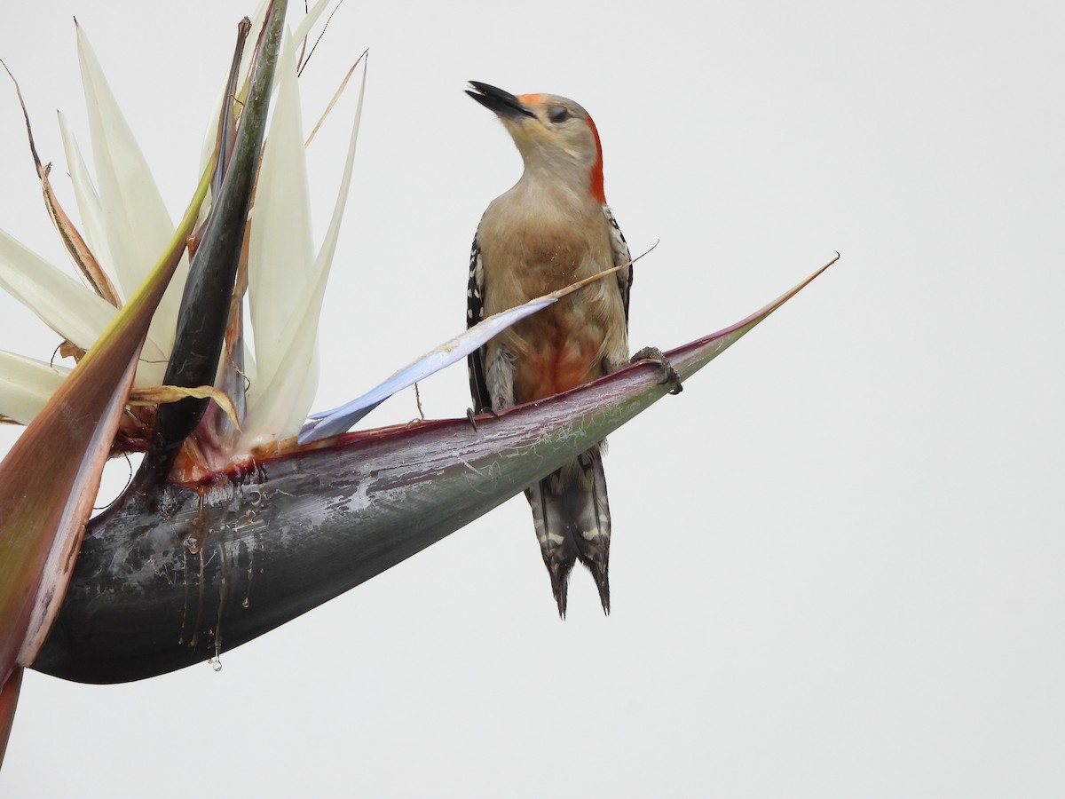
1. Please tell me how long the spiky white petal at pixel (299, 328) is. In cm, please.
12.5 cm
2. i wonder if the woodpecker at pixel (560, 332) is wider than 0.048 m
yes
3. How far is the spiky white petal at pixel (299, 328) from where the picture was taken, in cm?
49.3 cm
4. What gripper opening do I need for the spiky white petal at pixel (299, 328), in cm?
2.0 cm
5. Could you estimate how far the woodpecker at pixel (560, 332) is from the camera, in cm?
70.2 cm
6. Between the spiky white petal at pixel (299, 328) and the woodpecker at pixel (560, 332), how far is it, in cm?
22.7 cm
